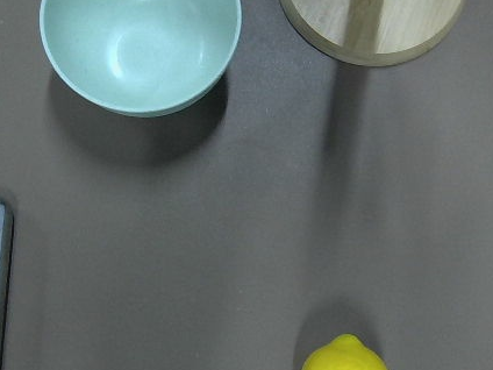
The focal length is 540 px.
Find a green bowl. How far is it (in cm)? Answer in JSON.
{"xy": [140, 25], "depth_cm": 40.8}
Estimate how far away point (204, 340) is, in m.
0.383
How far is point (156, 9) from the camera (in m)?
0.409
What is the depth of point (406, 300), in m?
0.390
